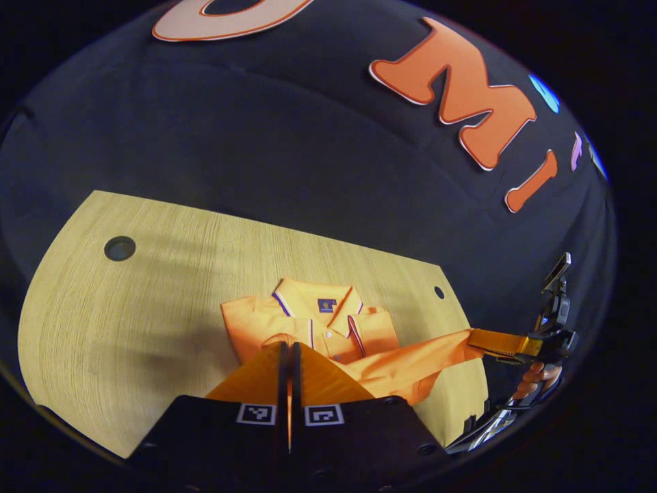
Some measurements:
### How far away does the surface at (169, 261) sit from the point where this was shot? Answer in cm.
The depth is 34.0 cm.

### How far away from the viewer does the wooden table located at (124, 322) sit? Answer in cm.
The camera is 21.1 cm from the wooden table located at (124, 322).

### Camera distance of the surface at (368, 243)? Answer in cm.
About 77.9 cm from the camera.

